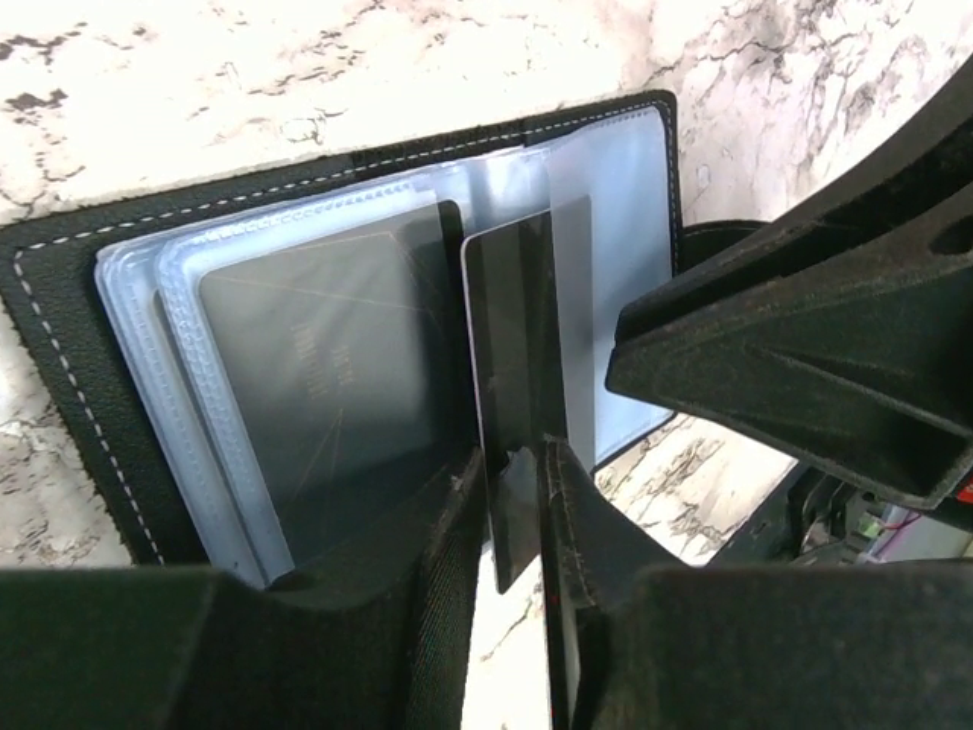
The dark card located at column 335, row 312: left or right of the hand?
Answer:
left
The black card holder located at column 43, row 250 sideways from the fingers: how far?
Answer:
left: 63 millimetres
